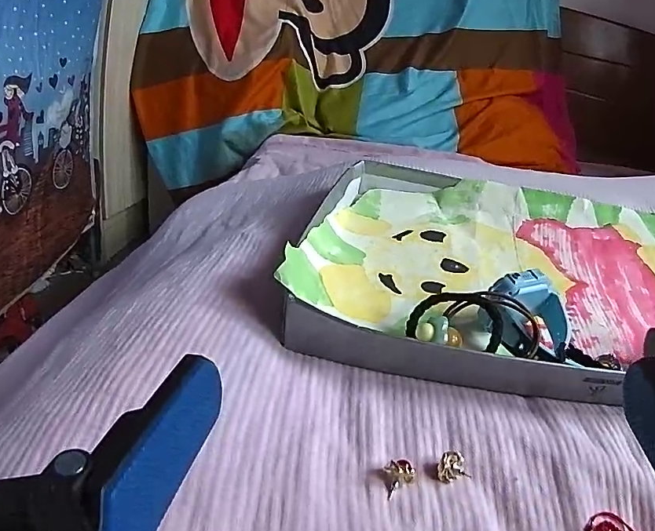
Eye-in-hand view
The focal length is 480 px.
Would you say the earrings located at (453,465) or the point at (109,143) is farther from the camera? The point at (109,143).
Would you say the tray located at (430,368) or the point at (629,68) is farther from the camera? The point at (629,68).
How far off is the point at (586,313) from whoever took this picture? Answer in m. ~0.325 metres.
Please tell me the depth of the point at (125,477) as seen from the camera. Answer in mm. ~73 millimetres.
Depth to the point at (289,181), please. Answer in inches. ~21.2 inches.
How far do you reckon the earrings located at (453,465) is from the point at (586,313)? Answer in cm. ~19.2 centimetres.
